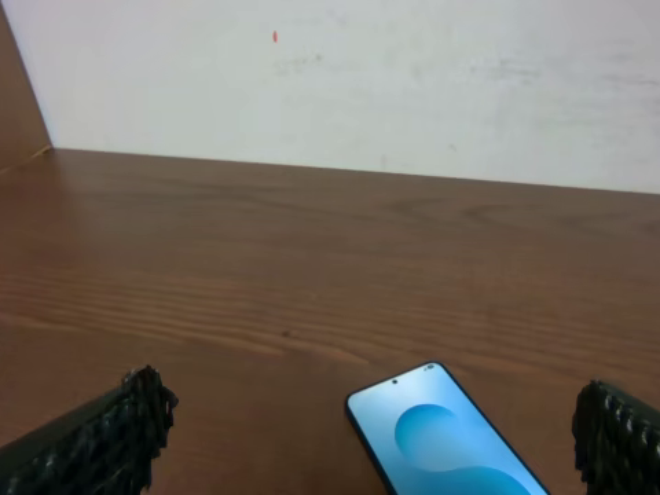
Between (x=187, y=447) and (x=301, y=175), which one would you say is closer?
(x=187, y=447)

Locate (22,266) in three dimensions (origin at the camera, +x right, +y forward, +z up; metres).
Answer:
(-0.278, 0.432, -0.017)

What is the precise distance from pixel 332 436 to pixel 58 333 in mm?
227

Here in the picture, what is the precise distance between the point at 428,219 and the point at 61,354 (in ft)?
1.178

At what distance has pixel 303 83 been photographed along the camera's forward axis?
0.567 meters

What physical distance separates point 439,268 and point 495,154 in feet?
0.770

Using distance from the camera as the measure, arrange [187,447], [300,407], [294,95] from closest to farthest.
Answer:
[187,447], [300,407], [294,95]

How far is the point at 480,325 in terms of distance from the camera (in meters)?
0.349

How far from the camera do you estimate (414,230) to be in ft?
1.563

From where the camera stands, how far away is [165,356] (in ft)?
1.088

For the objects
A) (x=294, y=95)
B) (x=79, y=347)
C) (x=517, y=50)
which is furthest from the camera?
(x=294, y=95)

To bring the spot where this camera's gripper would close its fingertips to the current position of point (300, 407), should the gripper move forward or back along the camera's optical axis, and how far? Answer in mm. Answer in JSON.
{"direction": "forward", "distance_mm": 195}

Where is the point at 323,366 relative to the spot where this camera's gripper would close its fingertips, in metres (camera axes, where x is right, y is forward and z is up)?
(-0.012, 0.224, -0.050)

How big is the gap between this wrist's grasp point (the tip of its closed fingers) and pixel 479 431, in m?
0.197

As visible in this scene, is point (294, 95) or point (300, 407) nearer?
point (300, 407)

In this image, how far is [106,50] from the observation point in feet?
1.960

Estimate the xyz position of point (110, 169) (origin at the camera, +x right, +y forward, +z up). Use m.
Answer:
(-0.290, 0.622, 0.104)

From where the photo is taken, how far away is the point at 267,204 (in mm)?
533

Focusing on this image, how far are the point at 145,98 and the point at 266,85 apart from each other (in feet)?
0.560

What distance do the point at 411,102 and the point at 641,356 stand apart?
1.244ft

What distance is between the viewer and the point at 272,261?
0.432 m

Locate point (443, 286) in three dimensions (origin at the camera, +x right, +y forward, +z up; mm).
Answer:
(102, 393, -35)

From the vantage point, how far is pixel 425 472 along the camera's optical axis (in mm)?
240

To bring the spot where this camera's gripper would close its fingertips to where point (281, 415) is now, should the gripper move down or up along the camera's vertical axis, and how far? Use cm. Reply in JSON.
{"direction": "down", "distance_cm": 7.2}

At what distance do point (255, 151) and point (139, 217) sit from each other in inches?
7.43

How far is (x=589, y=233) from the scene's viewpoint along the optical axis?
0.469 metres

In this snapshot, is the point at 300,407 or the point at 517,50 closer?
the point at 300,407
